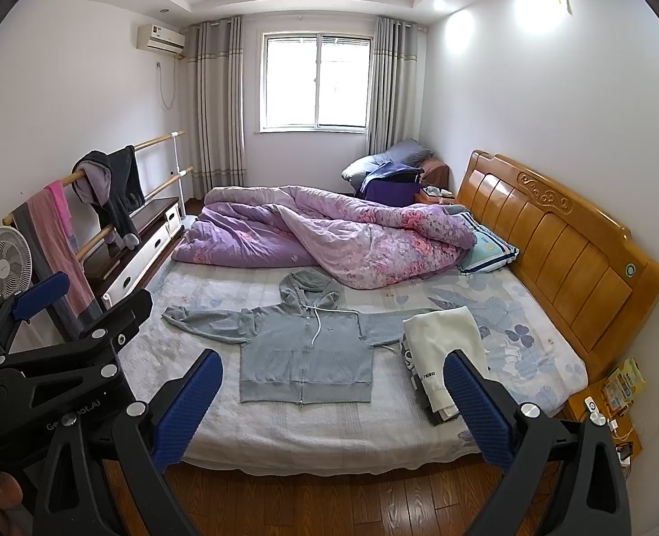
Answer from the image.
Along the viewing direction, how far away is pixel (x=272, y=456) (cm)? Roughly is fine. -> 63
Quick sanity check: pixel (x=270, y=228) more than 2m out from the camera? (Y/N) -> N
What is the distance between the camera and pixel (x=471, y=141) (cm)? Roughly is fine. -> 199
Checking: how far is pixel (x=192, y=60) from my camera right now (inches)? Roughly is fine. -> 91
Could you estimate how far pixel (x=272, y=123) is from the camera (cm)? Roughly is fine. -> 311
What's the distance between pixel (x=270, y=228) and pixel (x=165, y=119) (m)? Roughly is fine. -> 2.33
